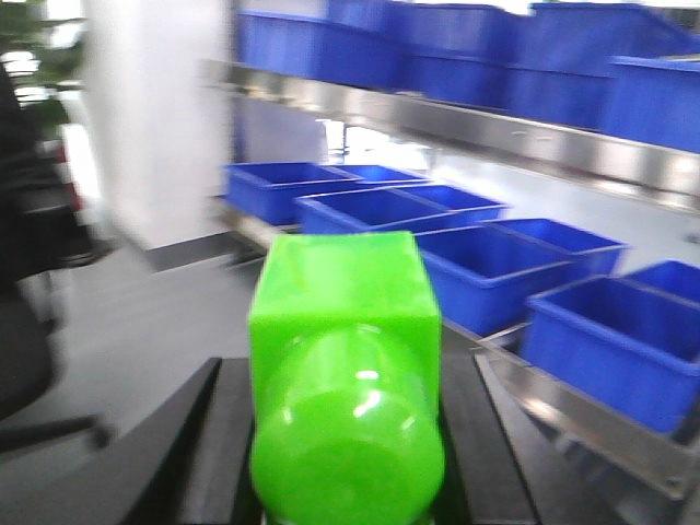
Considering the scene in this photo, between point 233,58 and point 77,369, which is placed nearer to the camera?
point 77,369

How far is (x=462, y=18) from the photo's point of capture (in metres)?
1.69

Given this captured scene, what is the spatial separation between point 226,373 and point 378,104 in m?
1.36

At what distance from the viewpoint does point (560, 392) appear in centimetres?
121.4

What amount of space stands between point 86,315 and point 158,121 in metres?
0.76

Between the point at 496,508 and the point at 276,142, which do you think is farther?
the point at 276,142

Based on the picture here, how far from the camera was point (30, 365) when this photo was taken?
108.2 cm

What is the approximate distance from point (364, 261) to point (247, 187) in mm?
1876

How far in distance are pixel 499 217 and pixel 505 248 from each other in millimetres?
394

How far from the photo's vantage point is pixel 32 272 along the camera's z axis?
1213mm

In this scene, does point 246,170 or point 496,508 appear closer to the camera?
point 496,508

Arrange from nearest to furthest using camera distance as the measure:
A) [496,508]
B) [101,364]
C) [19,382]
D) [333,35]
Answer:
[496,508] < [19,382] < [333,35] < [101,364]

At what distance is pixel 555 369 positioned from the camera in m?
1.25

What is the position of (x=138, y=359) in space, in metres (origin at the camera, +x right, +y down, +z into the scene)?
(-0.633, 0.388, 1.755)

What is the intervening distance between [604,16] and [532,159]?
576 millimetres

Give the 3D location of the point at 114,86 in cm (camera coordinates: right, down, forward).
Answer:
(-87.0, -60.1, 215.1)

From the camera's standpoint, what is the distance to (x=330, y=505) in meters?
0.08

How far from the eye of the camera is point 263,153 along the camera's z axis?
90.00 inches

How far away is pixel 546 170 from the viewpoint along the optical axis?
3.673ft

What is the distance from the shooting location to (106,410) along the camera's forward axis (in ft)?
5.08

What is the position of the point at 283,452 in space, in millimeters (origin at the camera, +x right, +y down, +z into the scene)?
(-7, 31, 79)

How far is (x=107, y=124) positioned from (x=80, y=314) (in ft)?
2.69

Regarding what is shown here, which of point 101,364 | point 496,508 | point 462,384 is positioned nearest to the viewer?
point 496,508
